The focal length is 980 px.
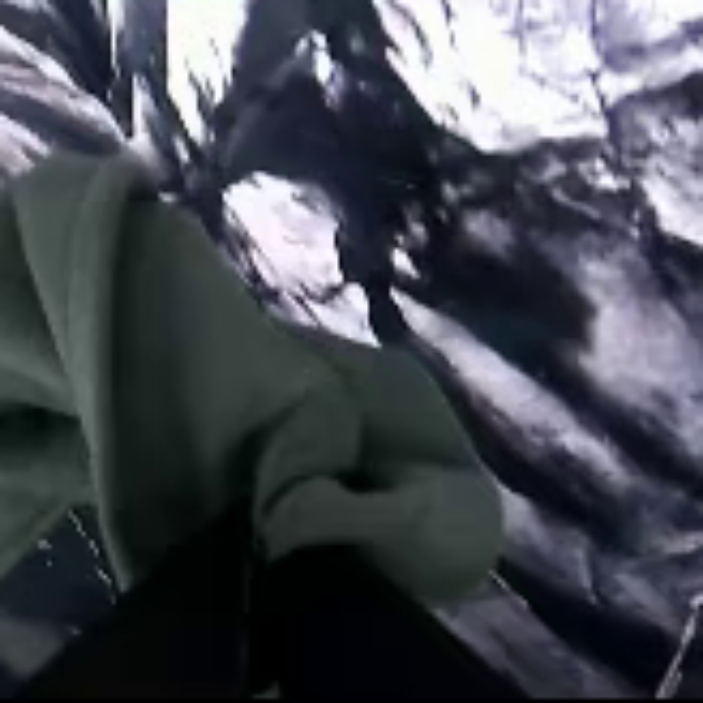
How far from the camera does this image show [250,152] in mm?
241

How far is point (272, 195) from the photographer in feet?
0.796

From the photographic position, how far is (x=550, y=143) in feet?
0.724

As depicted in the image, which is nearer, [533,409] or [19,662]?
[533,409]

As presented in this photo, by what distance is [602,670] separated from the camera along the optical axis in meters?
0.257

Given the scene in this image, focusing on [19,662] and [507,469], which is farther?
[19,662]

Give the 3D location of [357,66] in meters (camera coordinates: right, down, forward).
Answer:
(0.001, -0.064, 0.227)

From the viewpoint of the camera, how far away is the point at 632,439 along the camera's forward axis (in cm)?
23.6

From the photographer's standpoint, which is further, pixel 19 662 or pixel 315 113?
pixel 19 662

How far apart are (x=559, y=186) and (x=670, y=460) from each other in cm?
6.9

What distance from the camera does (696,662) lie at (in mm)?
249

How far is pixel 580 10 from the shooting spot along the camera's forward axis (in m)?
0.211

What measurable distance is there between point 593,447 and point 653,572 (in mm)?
35

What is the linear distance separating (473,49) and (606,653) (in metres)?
0.151

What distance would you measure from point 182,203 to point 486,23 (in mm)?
85

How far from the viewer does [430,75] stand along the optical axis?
223mm

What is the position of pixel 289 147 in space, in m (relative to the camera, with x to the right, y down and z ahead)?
(-0.015, -0.049, 0.238)

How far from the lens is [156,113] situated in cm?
24.4

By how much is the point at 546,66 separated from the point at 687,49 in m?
0.027

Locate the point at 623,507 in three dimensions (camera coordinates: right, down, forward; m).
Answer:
(0.064, 0.037, 0.242)

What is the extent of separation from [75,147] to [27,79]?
0.021 meters
